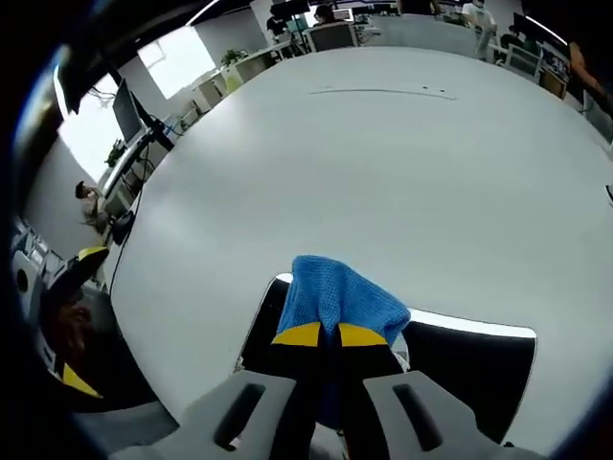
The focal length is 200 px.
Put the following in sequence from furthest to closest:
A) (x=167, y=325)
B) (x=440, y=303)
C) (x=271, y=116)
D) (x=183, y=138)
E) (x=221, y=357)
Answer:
1. (x=183, y=138)
2. (x=271, y=116)
3. (x=167, y=325)
4. (x=221, y=357)
5. (x=440, y=303)

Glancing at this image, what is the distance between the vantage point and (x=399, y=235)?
0.155 m

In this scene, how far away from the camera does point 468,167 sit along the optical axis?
6.60 inches

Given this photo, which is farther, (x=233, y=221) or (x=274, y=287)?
(x=233, y=221)

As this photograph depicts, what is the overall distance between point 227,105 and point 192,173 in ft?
1.265

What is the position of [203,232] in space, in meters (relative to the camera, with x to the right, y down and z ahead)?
(-0.141, 0.000, 0.224)

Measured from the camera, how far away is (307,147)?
25.0cm

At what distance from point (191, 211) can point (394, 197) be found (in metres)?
0.271

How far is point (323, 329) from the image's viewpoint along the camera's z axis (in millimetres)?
98

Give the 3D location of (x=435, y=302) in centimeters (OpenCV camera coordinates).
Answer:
(8.5, 5.0, 11.9)

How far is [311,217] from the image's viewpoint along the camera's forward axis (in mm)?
188

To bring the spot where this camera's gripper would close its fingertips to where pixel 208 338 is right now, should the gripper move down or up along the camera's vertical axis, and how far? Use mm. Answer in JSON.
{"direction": "down", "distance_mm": 45}

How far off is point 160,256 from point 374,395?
313mm

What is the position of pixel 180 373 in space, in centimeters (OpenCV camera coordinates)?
(-14.4, 14.9, 13.7)

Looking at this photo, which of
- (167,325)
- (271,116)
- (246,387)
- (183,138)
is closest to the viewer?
(246,387)

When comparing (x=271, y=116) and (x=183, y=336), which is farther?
(x=271, y=116)

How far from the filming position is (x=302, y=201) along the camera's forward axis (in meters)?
0.202

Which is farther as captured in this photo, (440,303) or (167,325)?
(167,325)

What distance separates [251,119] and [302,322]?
0.418m

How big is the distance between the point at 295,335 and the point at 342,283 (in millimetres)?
42

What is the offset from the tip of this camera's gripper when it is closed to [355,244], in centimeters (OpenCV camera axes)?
(2.1, -4.5, 3.4)

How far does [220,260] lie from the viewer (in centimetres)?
19.3

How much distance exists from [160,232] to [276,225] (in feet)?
0.770

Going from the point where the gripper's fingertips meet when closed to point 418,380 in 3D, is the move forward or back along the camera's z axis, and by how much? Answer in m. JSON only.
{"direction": "back", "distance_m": 0.078}

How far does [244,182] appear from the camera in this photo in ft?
0.814

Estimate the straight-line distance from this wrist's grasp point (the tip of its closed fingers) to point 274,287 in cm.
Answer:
5.6

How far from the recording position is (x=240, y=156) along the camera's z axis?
29.0cm
